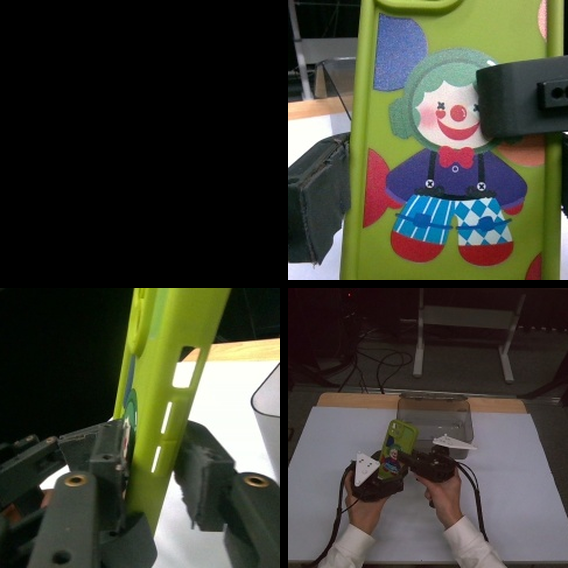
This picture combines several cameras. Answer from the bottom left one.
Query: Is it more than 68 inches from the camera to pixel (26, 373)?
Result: No
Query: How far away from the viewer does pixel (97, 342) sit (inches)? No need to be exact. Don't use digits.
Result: Forty inches
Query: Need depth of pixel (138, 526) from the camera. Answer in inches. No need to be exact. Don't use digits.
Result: Three inches
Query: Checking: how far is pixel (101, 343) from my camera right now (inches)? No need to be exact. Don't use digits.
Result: Forty inches
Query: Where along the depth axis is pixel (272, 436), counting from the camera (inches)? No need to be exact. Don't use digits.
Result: Seven inches
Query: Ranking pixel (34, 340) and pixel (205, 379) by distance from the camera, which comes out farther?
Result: Pixel (34, 340)
